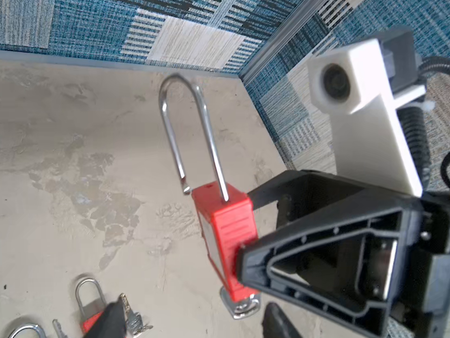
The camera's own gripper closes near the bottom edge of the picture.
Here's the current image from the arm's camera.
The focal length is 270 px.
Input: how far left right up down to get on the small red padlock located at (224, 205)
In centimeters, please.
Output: Right 1.5 centimeters and up 1.6 centimeters
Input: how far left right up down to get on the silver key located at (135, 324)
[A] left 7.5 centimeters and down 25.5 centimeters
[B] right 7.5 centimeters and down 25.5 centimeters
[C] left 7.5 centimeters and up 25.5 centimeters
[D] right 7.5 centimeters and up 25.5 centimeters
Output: A
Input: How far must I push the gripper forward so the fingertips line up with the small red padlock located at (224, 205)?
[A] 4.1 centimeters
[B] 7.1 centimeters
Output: A
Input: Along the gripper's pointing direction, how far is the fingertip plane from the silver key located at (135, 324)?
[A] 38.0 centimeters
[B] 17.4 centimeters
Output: B
